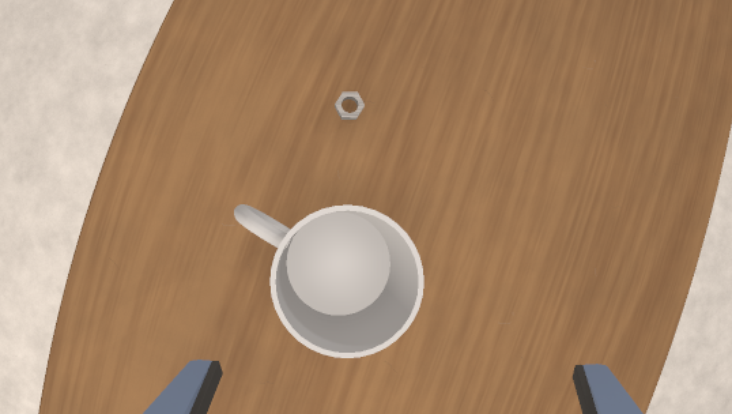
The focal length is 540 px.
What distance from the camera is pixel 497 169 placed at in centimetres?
41.3

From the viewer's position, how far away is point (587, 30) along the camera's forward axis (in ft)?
1.386

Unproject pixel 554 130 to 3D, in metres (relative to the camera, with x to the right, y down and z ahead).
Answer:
(0.153, -0.063, 0.418)

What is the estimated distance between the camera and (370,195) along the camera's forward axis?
15.87 inches

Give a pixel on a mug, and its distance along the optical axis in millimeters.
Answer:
(342, 278), 396 millimeters

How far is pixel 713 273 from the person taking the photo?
1148mm

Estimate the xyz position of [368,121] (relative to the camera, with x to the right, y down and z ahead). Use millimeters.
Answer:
(1, -64, 404)

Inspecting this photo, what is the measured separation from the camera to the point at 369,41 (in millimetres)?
404

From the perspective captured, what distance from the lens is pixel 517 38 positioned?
416 mm

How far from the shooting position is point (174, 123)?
0.390m

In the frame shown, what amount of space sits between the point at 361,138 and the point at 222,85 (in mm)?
114

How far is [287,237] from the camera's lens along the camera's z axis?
283 millimetres

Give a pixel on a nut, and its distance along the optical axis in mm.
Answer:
(353, 97), 394 mm
